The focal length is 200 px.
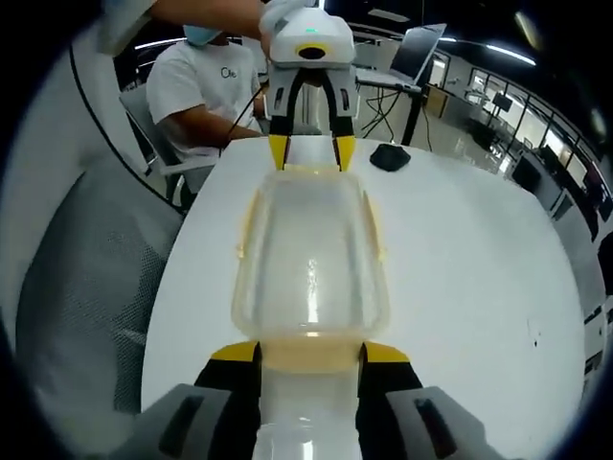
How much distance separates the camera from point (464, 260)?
235 mm

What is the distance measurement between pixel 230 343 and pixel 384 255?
8.04 inches

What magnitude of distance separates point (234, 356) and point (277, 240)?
15.1cm

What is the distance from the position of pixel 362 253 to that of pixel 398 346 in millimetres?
108

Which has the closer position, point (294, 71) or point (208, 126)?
point (294, 71)

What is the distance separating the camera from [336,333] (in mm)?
163

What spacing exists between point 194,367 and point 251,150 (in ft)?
1.296

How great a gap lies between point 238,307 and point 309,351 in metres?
0.113

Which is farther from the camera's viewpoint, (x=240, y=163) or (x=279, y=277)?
(x=240, y=163)

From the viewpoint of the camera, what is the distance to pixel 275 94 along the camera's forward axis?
0.574 feet

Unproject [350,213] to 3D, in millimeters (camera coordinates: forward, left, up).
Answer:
(226, -49, 36)

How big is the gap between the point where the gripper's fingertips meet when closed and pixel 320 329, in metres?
0.039

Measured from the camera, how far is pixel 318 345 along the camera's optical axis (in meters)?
0.108

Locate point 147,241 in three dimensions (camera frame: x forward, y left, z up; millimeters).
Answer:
(216, 223, 5)

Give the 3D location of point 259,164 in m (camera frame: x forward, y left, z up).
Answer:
(0.349, 0.090, 0.149)

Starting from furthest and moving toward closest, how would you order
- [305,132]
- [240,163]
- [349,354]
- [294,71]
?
[305,132]
[240,163]
[294,71]
[349,354]

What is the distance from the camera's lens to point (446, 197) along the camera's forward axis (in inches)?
12.32

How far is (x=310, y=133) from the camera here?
0.839 m

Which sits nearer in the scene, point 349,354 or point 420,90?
point 349,354

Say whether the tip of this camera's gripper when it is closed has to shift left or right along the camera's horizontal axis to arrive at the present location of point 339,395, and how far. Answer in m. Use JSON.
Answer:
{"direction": "right", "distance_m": 0.019}

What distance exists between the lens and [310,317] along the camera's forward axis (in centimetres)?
16.7

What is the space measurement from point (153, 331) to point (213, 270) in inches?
4.41

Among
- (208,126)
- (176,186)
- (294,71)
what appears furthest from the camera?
(176,186)

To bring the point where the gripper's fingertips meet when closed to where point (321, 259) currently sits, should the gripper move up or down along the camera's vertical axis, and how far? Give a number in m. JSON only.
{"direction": "up", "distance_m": 0.041}

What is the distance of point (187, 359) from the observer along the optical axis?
16.0 centimetres

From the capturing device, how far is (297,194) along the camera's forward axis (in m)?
0.237

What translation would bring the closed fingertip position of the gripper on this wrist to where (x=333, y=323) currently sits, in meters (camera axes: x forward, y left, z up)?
(0.040, -0.012, -0.014)
